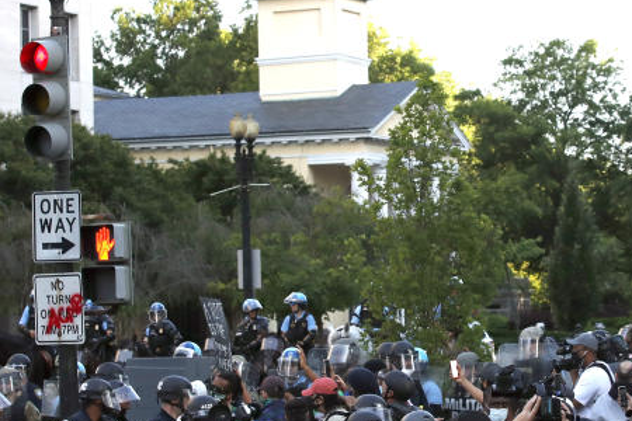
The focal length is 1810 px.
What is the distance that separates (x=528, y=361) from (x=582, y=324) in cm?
6079

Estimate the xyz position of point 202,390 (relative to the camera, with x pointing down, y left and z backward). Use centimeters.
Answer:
(148, 92, -1481)

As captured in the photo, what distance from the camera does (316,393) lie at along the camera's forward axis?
14578mm

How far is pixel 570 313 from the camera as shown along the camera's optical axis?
7240 centimetres

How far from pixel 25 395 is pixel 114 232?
15.8 feet

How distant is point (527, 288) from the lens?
72115mm

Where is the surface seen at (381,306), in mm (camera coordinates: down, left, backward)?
(1482, -1006, -27798)

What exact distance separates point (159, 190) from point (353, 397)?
46419mm

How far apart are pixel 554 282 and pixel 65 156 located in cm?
5956

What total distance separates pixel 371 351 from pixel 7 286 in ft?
88.1

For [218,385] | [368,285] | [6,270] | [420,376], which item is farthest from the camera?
[6,270]

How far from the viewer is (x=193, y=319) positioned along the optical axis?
6126cm

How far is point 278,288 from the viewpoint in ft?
171

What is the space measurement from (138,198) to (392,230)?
32.0m

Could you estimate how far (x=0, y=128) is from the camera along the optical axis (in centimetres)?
5492

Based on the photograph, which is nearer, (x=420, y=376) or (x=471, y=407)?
(x=471, y=407)

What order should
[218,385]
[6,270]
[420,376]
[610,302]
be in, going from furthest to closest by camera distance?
1. [610,302]
2. [6,270]
3. [420,376]
4. [218,385]

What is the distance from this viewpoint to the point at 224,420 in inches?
325

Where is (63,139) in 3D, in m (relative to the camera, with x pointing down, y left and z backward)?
(-0.51, 1.80, -13.03)

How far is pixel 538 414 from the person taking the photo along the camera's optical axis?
7.95 metres

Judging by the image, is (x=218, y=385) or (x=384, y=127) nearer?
(x=218, y=385)

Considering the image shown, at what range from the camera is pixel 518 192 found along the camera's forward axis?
64444 millimetres
